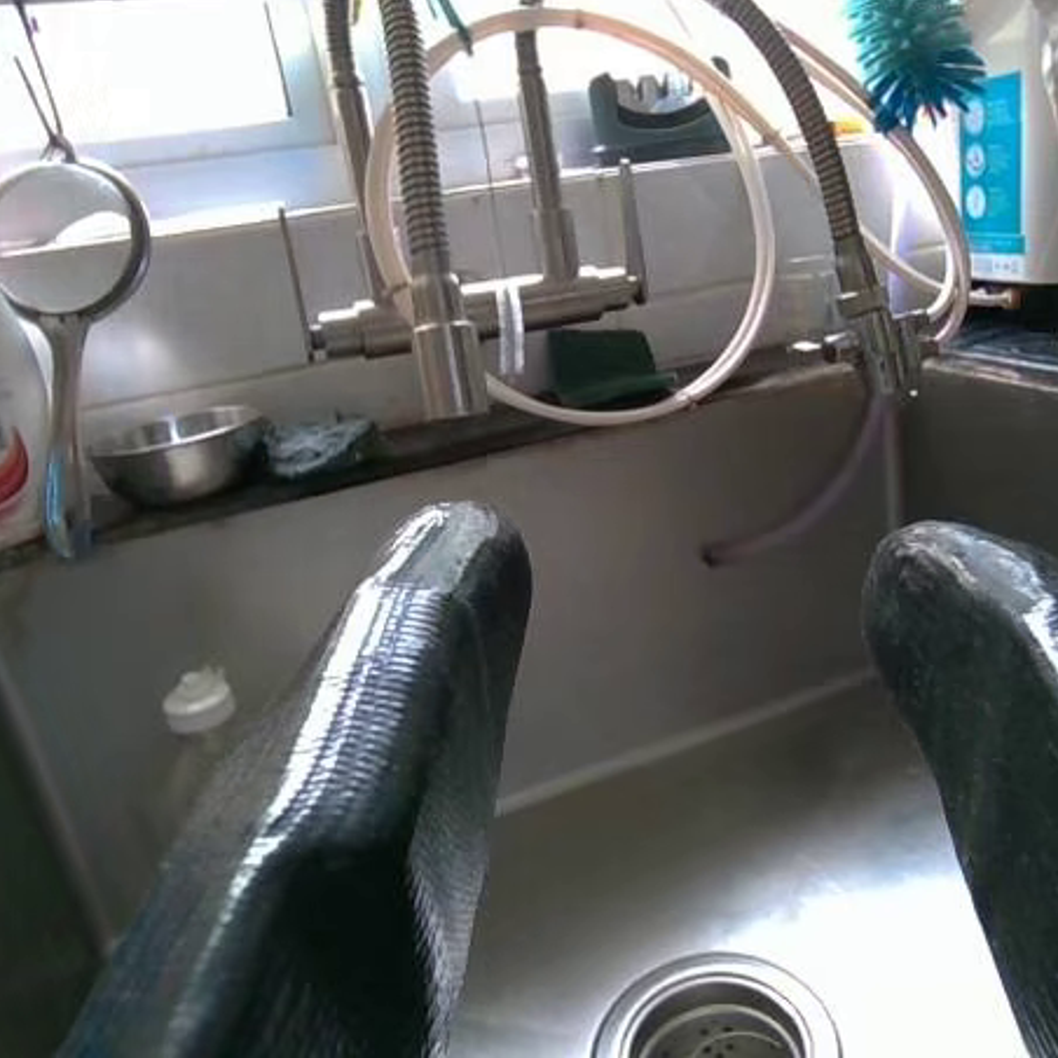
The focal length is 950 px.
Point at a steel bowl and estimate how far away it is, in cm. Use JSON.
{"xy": [176, 459], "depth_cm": 47.3}
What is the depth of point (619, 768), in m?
0.623
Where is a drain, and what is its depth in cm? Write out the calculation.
Position in the image: (717, 1005)
Opposite edges: (614, 1005), (820, 1005)
Span in pixels = 820 - 614 = 206 px
Actual span ~ 9.9 cm
Depth = focal length * actual span / span in pixels = 950 * 9.9 / 206 = 45.7 cm
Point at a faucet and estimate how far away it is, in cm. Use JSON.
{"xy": [888, 349], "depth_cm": 46.4}
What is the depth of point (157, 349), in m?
0.506
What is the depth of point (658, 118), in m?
0.625
